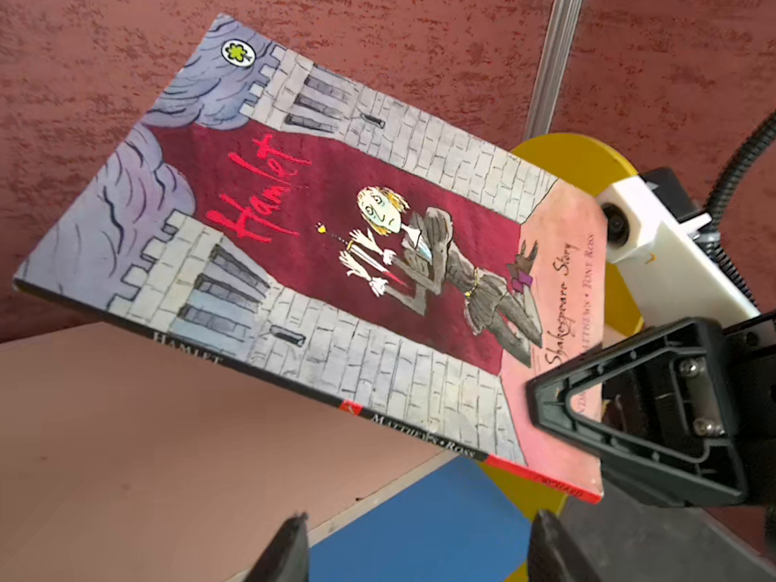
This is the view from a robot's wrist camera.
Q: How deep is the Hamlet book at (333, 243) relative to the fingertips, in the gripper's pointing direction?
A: 9.8 cm
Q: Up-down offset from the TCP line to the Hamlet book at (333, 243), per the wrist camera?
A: Up by 1.7 cm
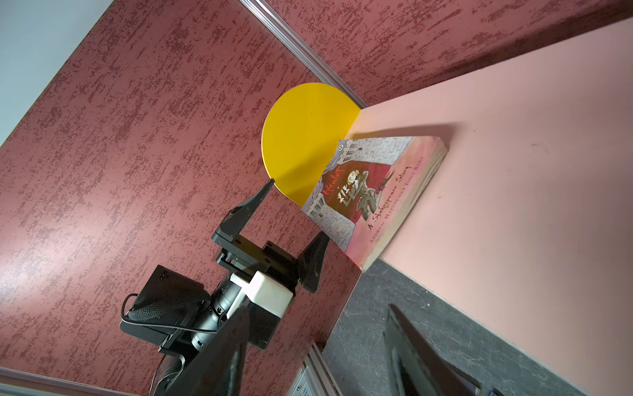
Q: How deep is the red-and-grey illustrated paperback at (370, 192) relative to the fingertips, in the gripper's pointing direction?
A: 16.5 cm
